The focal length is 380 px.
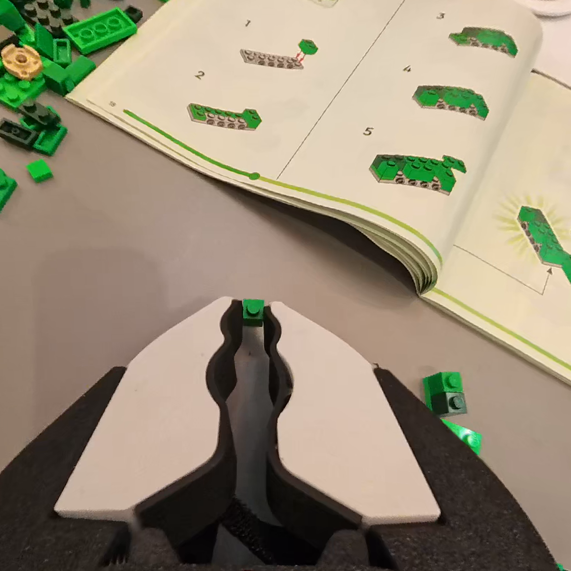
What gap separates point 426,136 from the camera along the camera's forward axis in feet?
0.616

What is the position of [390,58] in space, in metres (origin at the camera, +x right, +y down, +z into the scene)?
(0.051, -0.114, 0.220)

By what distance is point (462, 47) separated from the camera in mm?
220

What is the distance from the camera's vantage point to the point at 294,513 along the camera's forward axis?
67mm

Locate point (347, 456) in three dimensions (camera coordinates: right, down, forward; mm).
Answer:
(11, 33, 71)

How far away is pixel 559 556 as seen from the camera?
14.3cm

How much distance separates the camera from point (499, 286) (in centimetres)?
18.9

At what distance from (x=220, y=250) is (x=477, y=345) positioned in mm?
121

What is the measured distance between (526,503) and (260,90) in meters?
0.222

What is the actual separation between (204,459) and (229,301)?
60 millimetres

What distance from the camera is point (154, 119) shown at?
0.189m

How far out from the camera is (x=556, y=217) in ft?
0.707

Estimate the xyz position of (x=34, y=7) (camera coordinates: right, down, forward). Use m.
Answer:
(-0.128, -0.138, 0.201)

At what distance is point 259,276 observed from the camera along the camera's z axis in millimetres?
168

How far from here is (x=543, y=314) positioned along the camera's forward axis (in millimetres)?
188
